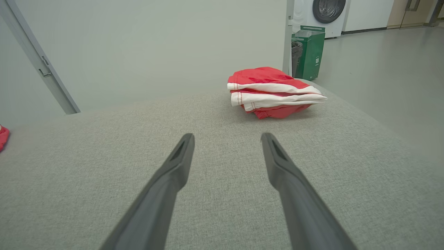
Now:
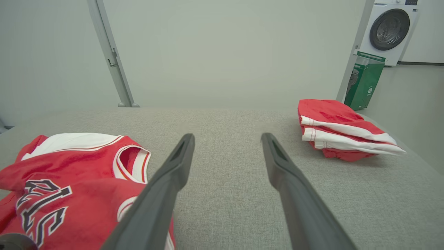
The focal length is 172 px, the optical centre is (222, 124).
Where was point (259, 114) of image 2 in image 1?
[202, 94]
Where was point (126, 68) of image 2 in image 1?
[62, 76]
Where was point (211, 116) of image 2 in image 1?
[152, 105]
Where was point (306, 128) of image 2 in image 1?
[232, 93]
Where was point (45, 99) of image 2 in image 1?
out of view
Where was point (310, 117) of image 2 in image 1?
[235, 82]
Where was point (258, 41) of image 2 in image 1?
[196, 24]
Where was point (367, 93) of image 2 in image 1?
[315, 64]
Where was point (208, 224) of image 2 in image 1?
hidden
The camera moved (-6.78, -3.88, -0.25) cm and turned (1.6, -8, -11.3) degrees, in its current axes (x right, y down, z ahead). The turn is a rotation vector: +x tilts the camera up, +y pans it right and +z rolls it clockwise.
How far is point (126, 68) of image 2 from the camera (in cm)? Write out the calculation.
In image 1: (62, 76)
Lens distortion: too large to triangulate
Estimated depth ≈ 73.4 cm
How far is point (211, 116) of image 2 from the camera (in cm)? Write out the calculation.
In image 1: (152, 105)
Lens distortion: small
With the camera's turn undone = (152, 105) rotated by (-1.6, 8, 11.3) degrees = (183, 100)
Disparity in x = 183 − 211 = -28 px
Pixels from centre = 183 − 222 = -39 px
Depth = (focal length × move right − pixels from centre × move ahead) / disparity = (172 × (-6.78) − (-39) × (-0.25)) / (-28) = (-1166.16 − 9.75) / (-28) = -1175.91 / (-28) = 42.0 cm
